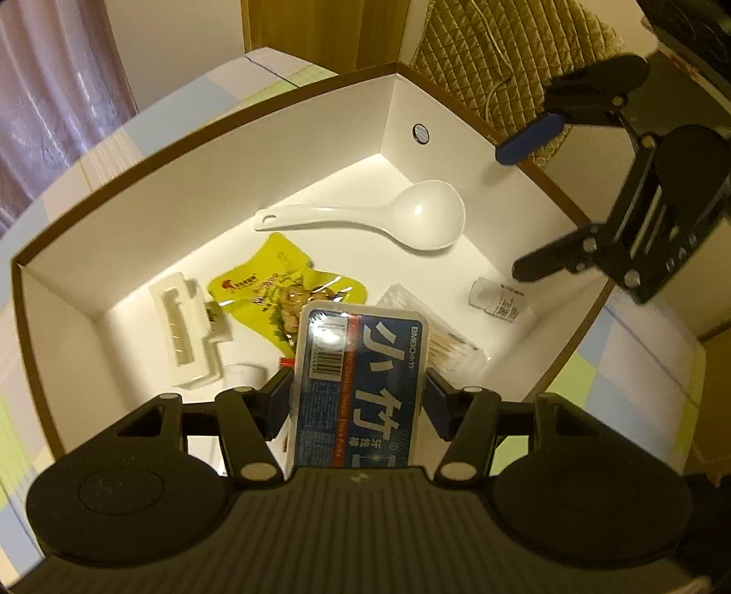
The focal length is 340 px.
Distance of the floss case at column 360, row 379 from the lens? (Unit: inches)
5.3in
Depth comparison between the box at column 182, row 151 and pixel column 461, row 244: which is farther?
pixel column 461, row 244
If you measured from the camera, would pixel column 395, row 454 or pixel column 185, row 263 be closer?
pixel column 395, row 454
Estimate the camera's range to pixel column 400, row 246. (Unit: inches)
11.9in
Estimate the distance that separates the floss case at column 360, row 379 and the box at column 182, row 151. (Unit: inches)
7.1in
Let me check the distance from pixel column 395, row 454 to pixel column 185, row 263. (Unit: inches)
9.4in
